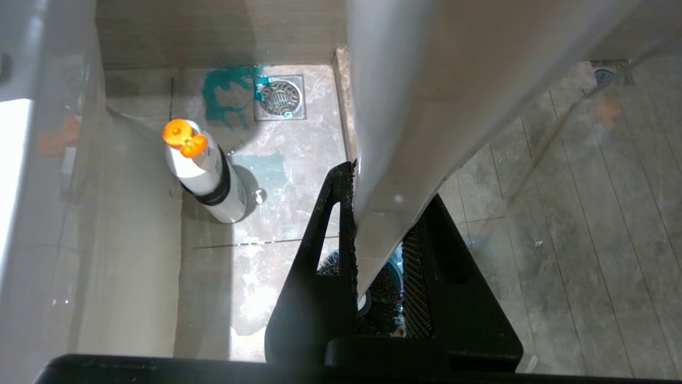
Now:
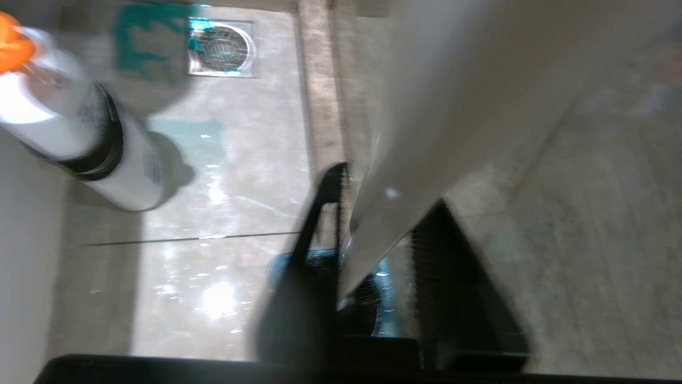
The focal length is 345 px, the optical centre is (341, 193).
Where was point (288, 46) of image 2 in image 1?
[330, 92]
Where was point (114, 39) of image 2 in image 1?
[204, 97]
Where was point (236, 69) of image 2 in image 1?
[292, 113]
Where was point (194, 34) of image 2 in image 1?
[260, 88]
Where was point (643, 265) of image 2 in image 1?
[633, 258]
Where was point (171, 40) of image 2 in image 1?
[244, 94]
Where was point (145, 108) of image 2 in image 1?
[228, 147]
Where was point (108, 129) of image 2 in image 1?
[223, 173]
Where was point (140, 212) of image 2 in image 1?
[231, 224]
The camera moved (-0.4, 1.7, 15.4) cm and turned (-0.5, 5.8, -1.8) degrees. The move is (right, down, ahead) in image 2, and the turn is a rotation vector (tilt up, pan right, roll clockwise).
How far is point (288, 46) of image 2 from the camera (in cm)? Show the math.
In image 1: (330, 92)
Lens distortion: small
With the camera's turn undone = (330, 92) rotated by (0.5, -5.8, 1.8) degrees = (298, 87)
Shift in y = 87 - 46 = 41 px
Pixels from centre = 87 - 193 = -106 px
Depth = (focal length × move down - pixels from centre × move ahead) / shift = (345 × 1.7 - (-106) × 15.4) / 41 = (586.5 - (-1632.4)) / 41 = 2218.9 / 41 = 54.1 cm
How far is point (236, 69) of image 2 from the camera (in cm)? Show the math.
In image 1: (292, 113)
Lens distortion: small
With the camera's turn undone = (292, 113) rotated by (0.5, -5.8, 1.8) degrees = (258, 106)
Shift in y = 106 - 69 = 37 px
Pixels from centre = 106 - 193 = -87 px
Depth = (focal length × move down - pixels from centre × move ahead) / shift = (345 × 1.7 - (-87) × 15.4) / 37 = (586.5 - (-1339.8)) / 37 = 1926.3 / 37 = 52.1 cm
